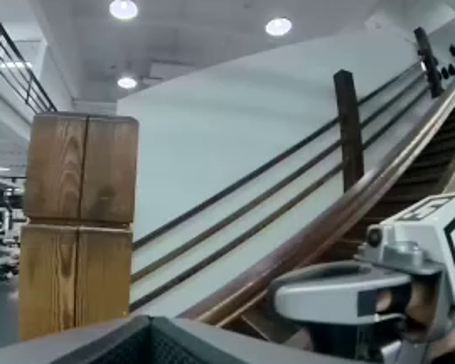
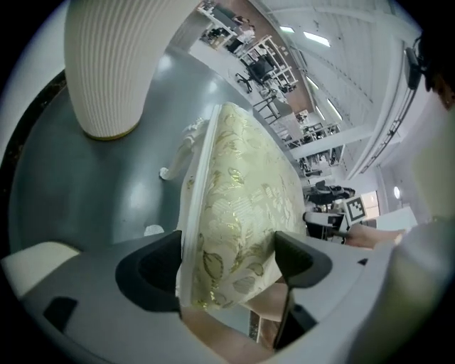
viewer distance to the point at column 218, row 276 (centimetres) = 6
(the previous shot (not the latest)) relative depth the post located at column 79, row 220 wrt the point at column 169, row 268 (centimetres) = -140
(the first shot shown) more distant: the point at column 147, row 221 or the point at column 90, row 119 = point at column 147, row 221
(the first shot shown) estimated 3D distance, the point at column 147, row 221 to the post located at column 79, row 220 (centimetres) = 142
